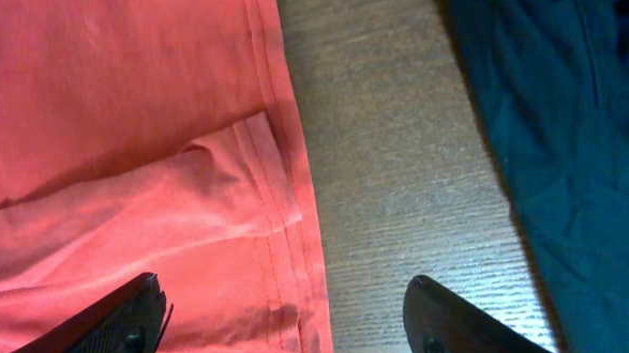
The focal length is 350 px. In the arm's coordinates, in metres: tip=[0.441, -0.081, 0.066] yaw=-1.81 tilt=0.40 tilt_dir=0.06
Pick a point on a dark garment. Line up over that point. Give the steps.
Dark garment: at (541, 25)
Spot straight below the gripper: (302, 231)
Offset right in the picture ≈ 0.094 m
Offset up in the picture ≈ 0.089 m
Picture right, in the arm's axes = (cos(yaw), sin(yaw)) = (cos(-1.81), sin(-1.81)) = (-0.237, -0.972)
Picture up, in the arm's axes = (-sin(yaw), cos(yaw)) = (0.972, -0.237)
Move = offset right · picture right + offset up · picture up = 0.094 · (-0.237, -0.972) + 0.089 · (0.972, -0.237) = (0.064, -0.112) m
New position = tip + move = (0.441, -0.081) + (0.064, -0.112) = (0.505, -0.193) m
Distance to move = √(0.064² + (-0.112)²) = 0.129 m
Lined up already (within 0.02 m)? 0.129 ≥ 0.02, so no
